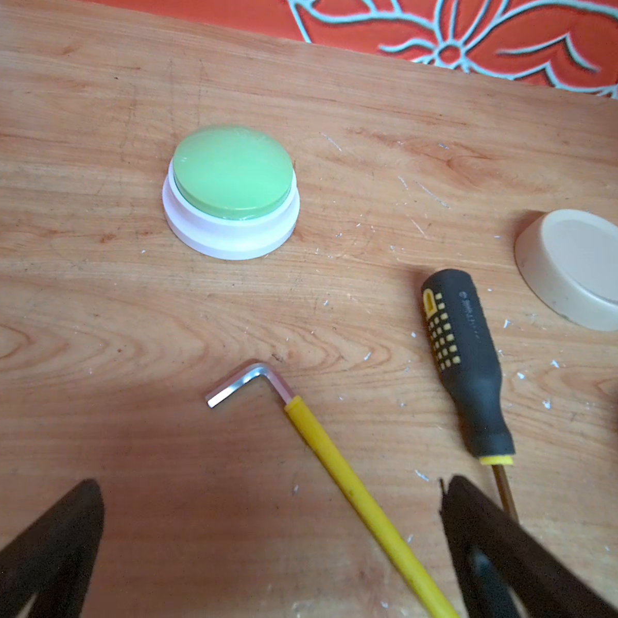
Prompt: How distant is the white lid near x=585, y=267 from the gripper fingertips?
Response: 25.3 cm

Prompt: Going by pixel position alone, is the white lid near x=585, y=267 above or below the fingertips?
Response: above

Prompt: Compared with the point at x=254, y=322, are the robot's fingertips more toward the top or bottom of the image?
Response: bottom

